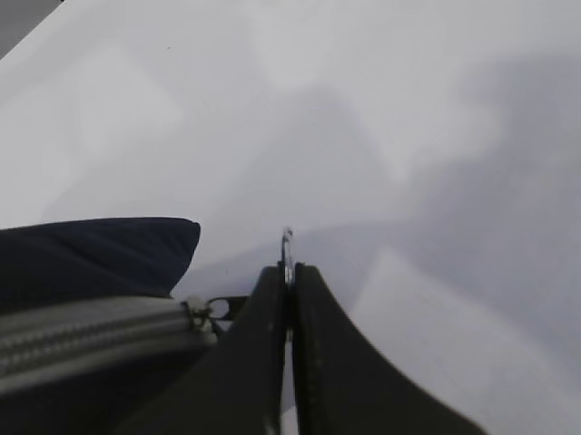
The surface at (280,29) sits 43.6 centimeters from the camera.
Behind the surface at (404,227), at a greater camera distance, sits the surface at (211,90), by 13.7 centimeters.
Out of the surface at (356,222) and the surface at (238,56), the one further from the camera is the surface at (238,56).
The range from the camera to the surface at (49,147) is 43.8 centimeters.
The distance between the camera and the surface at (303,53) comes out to 40.7 centimeters.
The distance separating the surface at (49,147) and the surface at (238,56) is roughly 20.4 centimeters.
